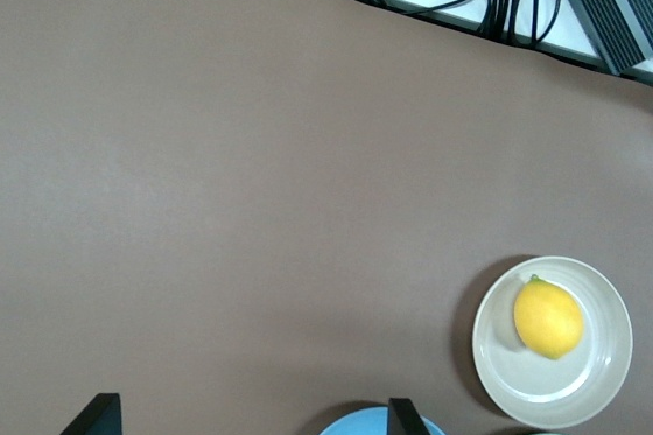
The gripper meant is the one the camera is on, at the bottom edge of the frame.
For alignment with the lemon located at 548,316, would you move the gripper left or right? right
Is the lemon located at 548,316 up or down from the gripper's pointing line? down
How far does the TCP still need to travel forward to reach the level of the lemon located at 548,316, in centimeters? around 30.4cm
